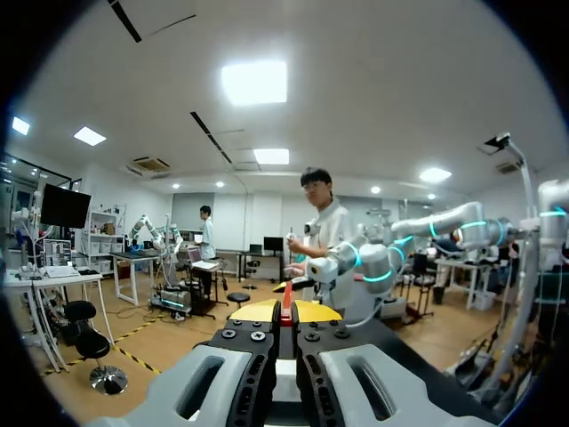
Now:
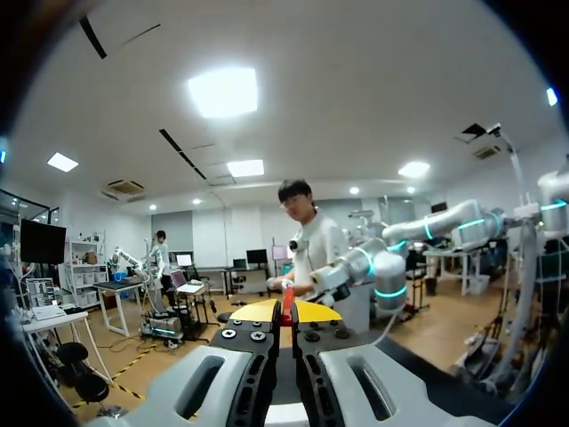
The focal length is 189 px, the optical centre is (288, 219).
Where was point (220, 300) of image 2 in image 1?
[232, 282]
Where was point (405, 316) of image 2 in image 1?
[408, 319]
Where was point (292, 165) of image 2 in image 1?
[317, 157]
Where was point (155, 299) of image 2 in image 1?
[168, 272]
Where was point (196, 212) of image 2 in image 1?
[218, 194]
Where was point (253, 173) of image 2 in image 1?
[278, 161]
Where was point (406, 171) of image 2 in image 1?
[426, 176]
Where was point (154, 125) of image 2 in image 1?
[184, 108]
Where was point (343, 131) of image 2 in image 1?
[368, 129]
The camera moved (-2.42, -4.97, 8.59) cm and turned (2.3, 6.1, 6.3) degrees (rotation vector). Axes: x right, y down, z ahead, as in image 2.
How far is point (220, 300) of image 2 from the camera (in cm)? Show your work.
In image 1: (232, 282)
Lens distortion: too large to triangulate
Depth ~ 406.3 cm
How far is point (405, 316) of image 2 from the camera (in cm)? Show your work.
In image 1: (408, 319)
Lens distortion: too large to triangulate
Depth ~ 206.9 cm
